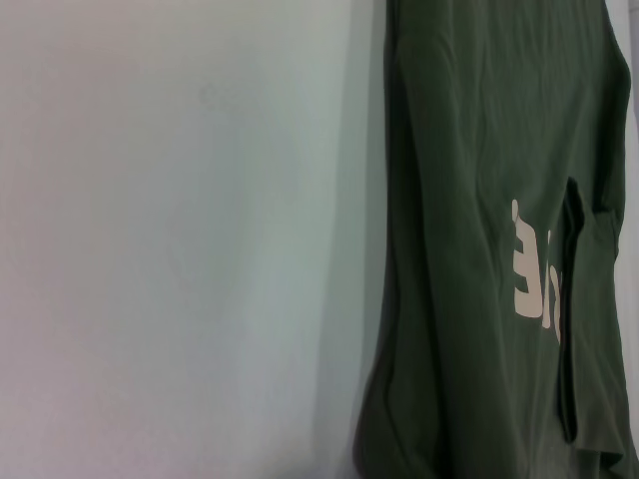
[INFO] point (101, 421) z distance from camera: 10.6 centimeters
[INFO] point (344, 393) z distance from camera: 17.0 centimeters
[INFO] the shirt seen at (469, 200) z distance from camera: 18.9 centimeters
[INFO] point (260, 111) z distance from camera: 15.1 centimeters
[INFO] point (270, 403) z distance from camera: 14.3 centimeters
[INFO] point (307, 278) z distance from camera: 16.1 centimeters
